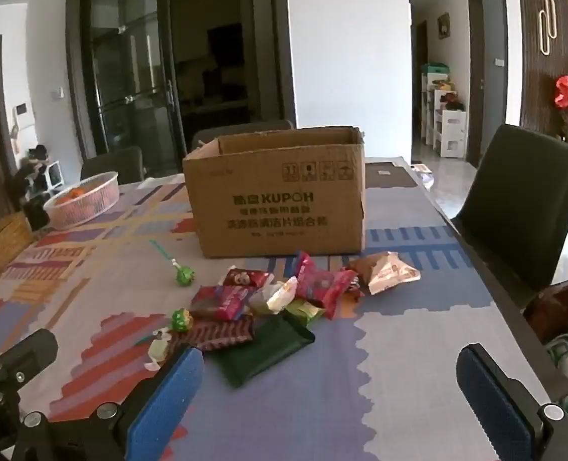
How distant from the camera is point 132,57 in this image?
1.588 metres

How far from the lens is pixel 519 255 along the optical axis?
598mm

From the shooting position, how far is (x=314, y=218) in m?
0.387

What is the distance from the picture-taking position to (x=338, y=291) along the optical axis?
0.307 metres

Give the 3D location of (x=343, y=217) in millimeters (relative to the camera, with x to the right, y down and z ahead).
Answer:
(73, -17, 380)

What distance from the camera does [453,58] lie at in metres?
3.061

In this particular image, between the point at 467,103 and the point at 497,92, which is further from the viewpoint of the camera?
the point at 467,103

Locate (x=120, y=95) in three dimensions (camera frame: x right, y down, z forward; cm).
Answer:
(-112.6, -90.5, 172.6)

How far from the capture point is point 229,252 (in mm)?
434

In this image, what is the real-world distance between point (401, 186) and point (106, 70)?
206.8cm

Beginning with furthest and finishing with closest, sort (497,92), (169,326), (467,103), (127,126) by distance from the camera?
(467,103) → (497,92) → (127,126) → (169,326)

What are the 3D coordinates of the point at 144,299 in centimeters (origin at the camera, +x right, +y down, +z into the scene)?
(-19.2, 8.8, 38.1)

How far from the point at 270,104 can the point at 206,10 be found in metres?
0.789

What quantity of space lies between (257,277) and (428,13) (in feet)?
16.702

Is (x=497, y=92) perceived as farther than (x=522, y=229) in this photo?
Yes

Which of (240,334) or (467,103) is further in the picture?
(467,103)

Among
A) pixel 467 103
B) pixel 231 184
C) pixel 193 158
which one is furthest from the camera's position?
pixel 467 103

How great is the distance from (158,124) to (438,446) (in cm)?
204.5

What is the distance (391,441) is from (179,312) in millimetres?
243

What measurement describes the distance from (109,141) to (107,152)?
2.96 inches

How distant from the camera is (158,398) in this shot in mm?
75

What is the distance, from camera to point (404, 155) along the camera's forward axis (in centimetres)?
151.2

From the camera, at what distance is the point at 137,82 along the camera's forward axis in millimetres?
1666
